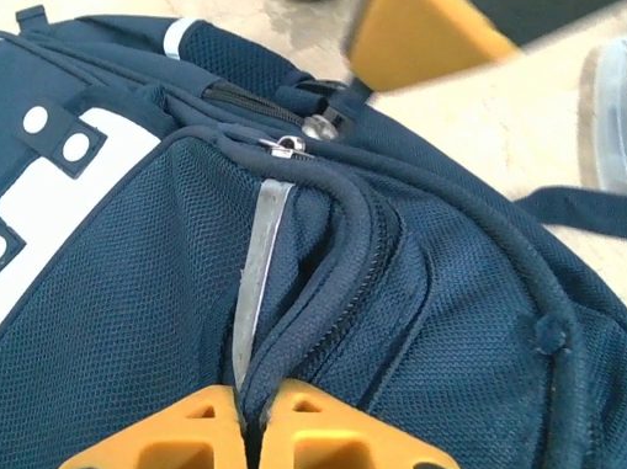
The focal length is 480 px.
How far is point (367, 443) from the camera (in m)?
0.068
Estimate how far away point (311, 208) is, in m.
0.112
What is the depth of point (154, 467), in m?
0.071
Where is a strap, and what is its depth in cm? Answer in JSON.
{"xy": [594, 211], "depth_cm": 26.6}
